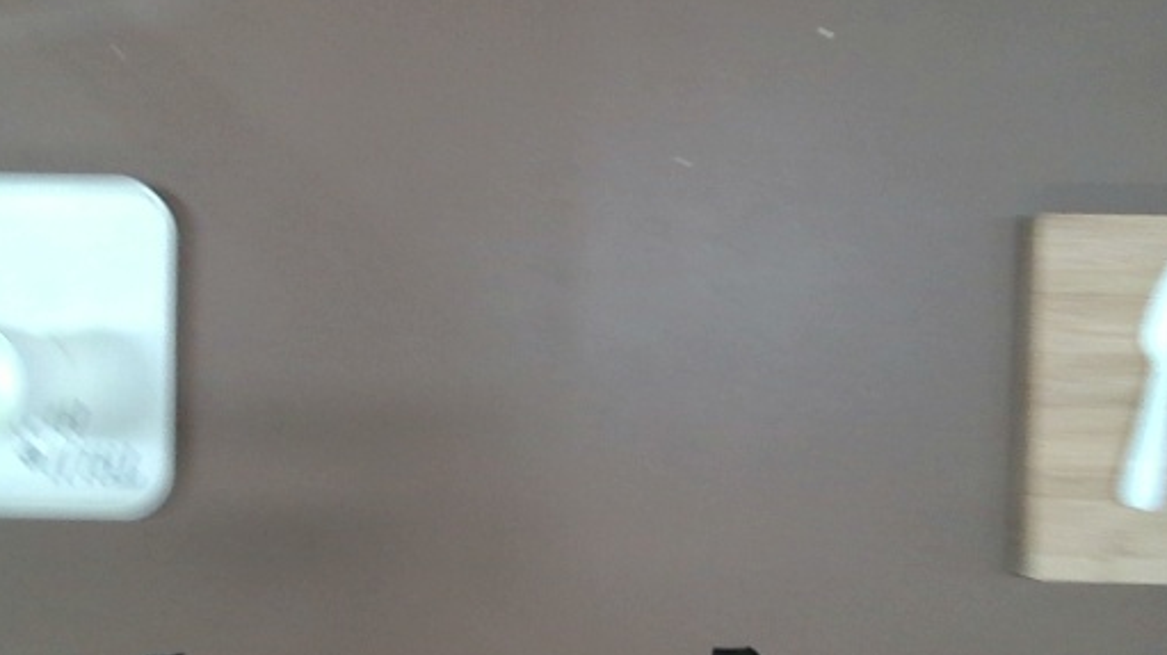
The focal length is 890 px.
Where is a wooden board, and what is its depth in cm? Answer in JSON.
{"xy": [1095, 263], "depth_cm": 56.4}
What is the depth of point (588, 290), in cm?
58.4
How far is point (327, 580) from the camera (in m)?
0.587
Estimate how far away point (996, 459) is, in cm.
58.0
